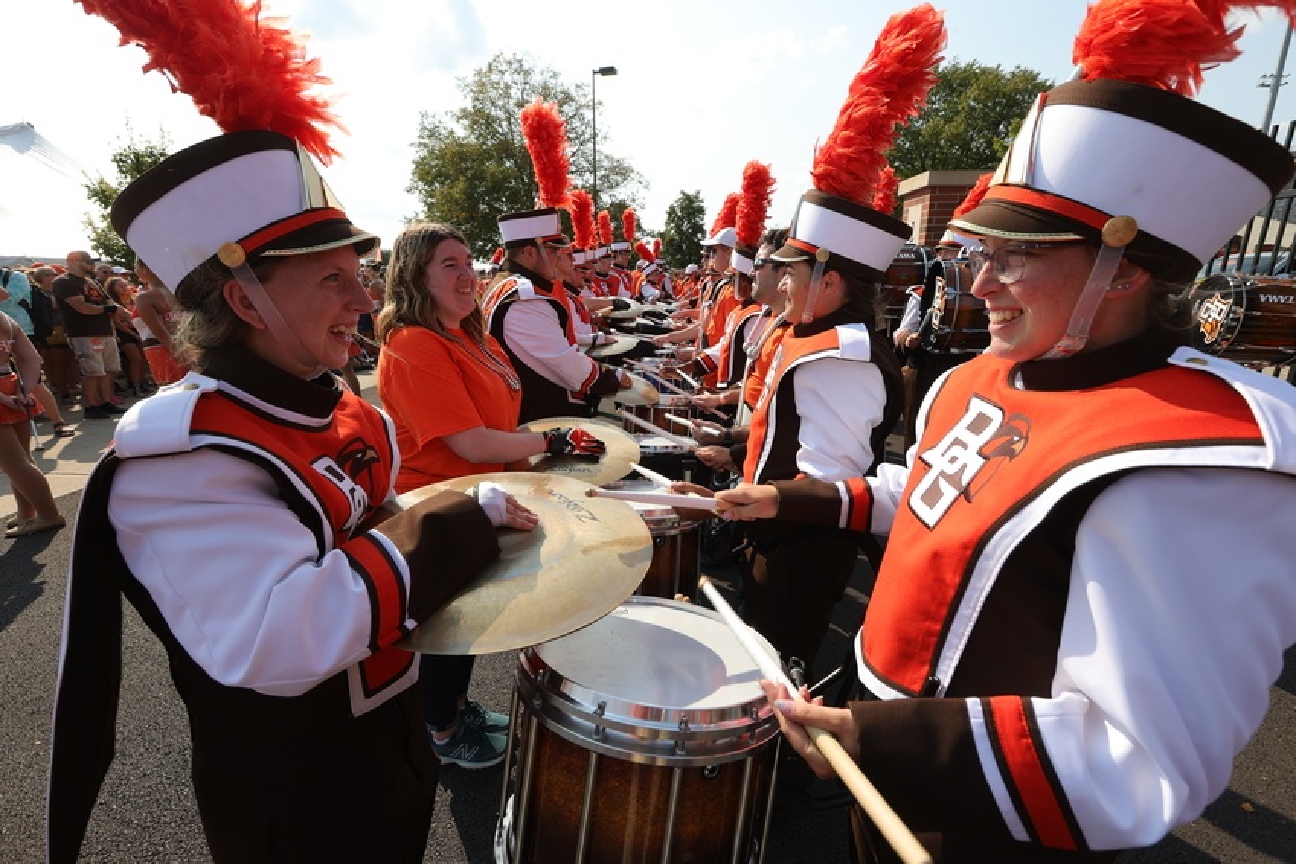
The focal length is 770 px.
larger camera distance point (x=183, y=215) or the bass drum at (x=956, y=314) = bass drum at (x=956, y=314)
distance camera to the eyeglasses at (x=1008, y=259) (centimeters) = 95.0
viewer distance to the white drumstick at (x=657, y=499) (centimeters) = 128.8
